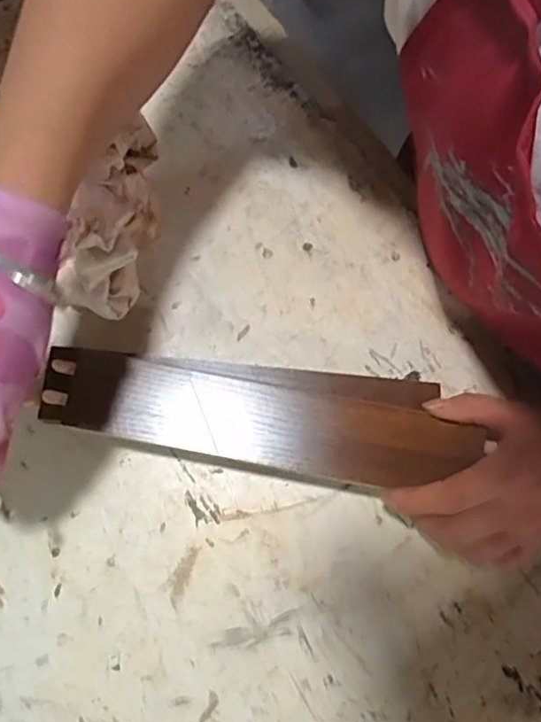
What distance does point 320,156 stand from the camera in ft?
1.460

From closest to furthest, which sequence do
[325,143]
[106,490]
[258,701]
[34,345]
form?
[34,345], [258,701], [106,490], [325,143]

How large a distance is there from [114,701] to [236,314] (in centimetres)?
25.9

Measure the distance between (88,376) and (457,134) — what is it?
0.249 meters

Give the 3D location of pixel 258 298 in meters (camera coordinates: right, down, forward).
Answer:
(-0.009, -0.040, 0.413)

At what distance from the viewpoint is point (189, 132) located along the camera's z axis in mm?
448

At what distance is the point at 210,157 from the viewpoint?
443 mm

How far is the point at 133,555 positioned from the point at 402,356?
22.0 cm

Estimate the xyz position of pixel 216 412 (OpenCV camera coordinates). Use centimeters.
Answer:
(-3.4, 3.5, 35.6)

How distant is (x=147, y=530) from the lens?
362 mm

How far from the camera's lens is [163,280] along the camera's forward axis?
1.375ft

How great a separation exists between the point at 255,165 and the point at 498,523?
0.980 feet

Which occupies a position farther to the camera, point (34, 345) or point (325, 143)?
point (325, 143)

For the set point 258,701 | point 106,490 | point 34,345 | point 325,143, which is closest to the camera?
point 34,345

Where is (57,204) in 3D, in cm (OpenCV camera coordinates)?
(-9.6, -6.8, 26.9)

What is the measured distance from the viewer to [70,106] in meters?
0.269

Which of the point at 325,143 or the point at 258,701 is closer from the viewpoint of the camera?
the point at 258,701

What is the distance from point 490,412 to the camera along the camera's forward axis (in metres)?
0.345

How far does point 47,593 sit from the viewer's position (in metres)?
0.352

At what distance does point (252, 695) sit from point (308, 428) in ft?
0.542

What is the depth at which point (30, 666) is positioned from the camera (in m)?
0.340

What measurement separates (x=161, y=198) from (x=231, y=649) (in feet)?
1.017
